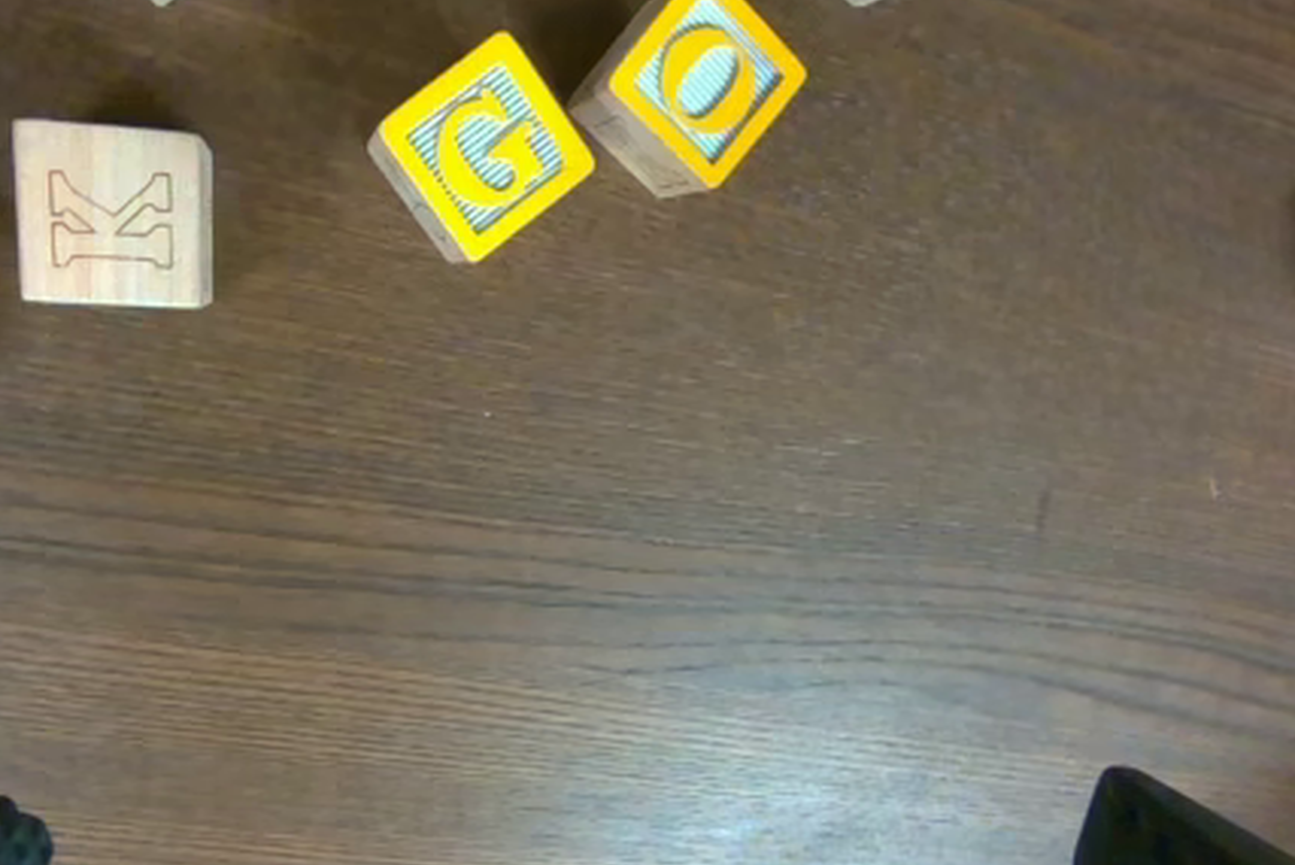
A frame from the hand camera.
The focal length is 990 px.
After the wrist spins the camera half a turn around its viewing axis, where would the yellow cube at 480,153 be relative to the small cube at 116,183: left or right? left
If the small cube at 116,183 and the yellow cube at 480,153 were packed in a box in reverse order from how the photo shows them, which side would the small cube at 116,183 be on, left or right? right
